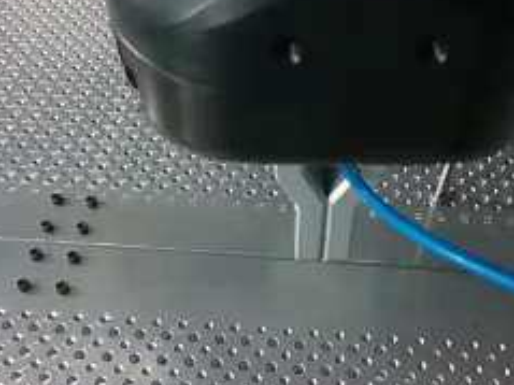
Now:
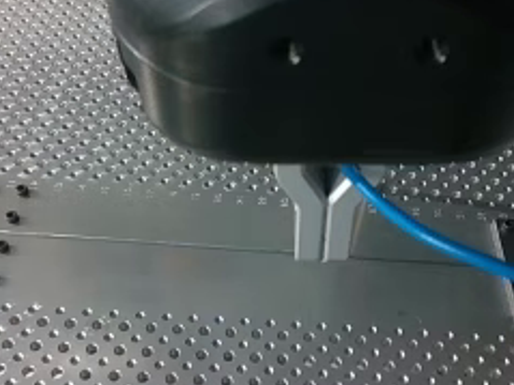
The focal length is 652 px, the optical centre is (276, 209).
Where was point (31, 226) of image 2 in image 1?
[100, 237]
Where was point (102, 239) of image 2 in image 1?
[169, 250]
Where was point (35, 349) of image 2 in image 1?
[107, 360]
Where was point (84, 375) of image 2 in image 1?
out of view
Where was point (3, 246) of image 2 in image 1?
[74, 257]
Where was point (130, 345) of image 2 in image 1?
[199, 356]
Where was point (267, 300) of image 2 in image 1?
[336, 311]
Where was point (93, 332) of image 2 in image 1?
[163, 343]
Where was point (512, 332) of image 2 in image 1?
out of view
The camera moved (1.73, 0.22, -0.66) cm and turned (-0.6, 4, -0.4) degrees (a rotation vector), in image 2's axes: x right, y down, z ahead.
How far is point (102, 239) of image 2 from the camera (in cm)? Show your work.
In image 1: (169, 250)
Lens distortion: small
Corrected for the turn = (169, 250) rotated by (0.6, -4, 0.4) degrees = (121, 243)
Disparity in x = 121 − 102 = 19 px
Pixels from centre = 121 − 276 = -155 px
Depth = (focal length × move right − pixels from centre × move ahead) ÷ disparity = (652 × 1.73 − (-155) × (-0.66)) ÷ 19 = (1127.96 − 102.3) ÷ 19 = 1025.66 ÷ 19 = 54.0 cm
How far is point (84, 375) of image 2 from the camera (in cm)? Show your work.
In image 1: out of view, so can't triangulate
Depth by eye ≈ 46.9 cm
